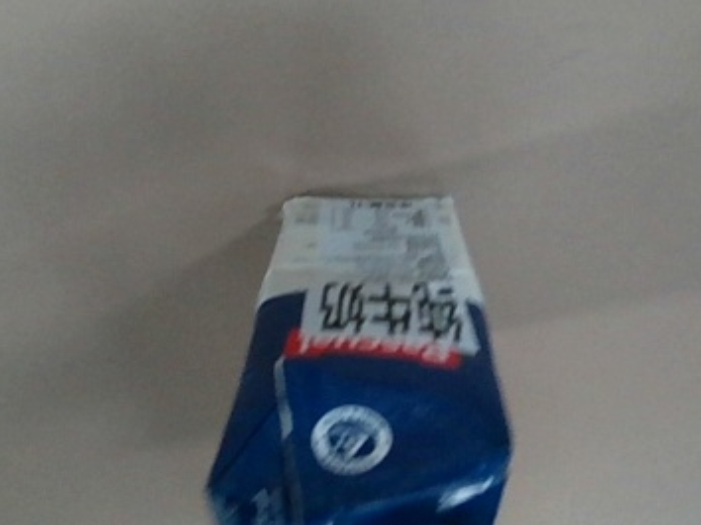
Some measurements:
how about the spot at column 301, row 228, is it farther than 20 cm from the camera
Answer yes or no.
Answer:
Yes
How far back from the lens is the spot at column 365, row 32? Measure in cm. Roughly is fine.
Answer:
32 cm
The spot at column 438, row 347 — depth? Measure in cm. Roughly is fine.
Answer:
22 cm
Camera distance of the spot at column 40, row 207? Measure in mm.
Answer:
344 mm
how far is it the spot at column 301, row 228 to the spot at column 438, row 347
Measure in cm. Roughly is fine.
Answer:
11 cm
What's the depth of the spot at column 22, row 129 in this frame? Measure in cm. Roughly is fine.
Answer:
33 cm
